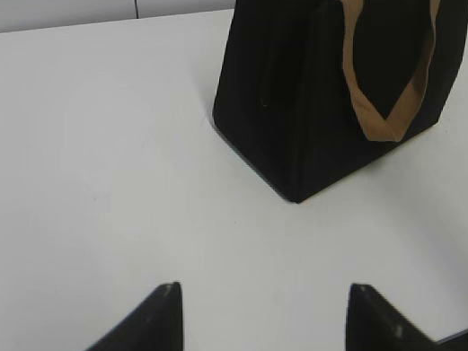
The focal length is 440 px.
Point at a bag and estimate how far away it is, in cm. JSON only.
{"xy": [328, 96], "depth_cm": 39.4}
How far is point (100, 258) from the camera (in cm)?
39.1
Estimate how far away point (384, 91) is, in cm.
43.5
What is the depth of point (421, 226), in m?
0.45
